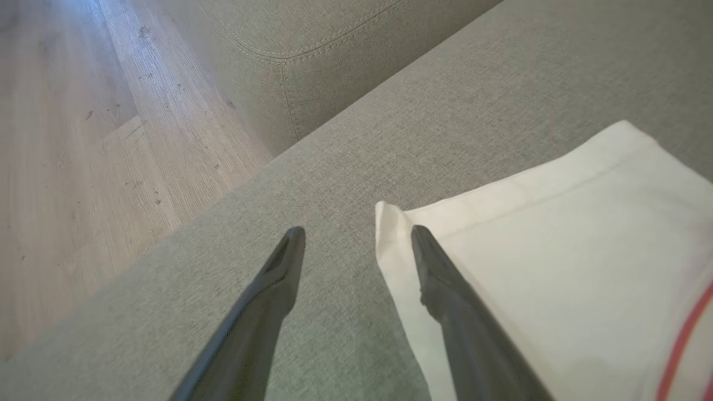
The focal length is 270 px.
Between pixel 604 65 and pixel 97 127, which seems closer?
pixel 604 65

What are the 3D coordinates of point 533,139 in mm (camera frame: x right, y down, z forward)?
(92, -38, 140)

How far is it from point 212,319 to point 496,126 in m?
0.181

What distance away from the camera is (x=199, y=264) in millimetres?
155

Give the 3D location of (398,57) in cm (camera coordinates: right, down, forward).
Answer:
(4.5, -16.9, 29.2)

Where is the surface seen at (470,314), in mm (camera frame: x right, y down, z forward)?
(28, 25, 67)

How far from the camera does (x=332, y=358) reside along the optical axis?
116mm

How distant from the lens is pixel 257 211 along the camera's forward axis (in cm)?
16.2

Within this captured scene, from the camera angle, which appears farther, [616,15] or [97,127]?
[97,127]

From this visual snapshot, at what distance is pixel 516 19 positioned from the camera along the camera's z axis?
19.2 cm

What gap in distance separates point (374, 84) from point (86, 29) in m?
1.434

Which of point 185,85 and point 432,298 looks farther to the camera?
point 185,85

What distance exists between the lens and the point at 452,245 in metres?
0.125

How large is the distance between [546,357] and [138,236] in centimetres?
76.3

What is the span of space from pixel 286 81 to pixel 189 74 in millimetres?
721

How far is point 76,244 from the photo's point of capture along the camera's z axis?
626 mm

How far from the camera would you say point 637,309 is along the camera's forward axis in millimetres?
100

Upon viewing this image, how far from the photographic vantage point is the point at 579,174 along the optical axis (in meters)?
0.125

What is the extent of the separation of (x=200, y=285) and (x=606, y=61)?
265 mm

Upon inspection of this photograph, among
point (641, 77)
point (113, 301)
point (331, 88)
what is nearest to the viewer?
point (641, 77)

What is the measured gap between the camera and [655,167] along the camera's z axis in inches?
4.63

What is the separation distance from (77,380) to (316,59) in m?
0.298

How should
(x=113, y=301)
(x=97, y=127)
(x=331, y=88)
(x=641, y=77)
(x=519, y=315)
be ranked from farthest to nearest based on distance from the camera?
(x=97, y=127) → (x=331, y=88) → (x=113, y=301) → (x=641, y=77) → (x=519, y=315)
